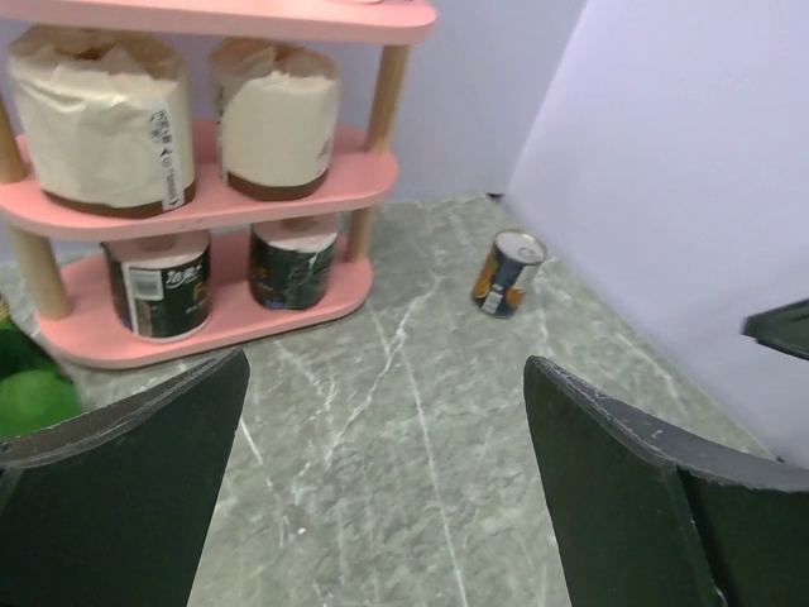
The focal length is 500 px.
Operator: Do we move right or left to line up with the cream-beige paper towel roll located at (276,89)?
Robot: Left
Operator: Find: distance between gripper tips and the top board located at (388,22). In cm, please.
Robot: 35.7 cm
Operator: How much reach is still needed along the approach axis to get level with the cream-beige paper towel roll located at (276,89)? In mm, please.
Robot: 309 mm
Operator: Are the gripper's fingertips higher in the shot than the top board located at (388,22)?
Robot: No
